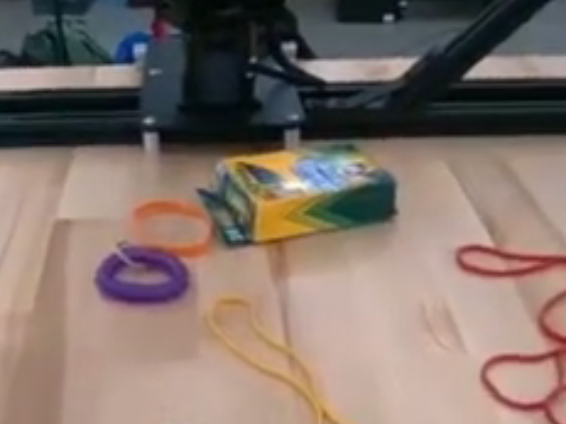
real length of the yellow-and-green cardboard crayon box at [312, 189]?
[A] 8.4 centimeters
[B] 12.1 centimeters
[B]
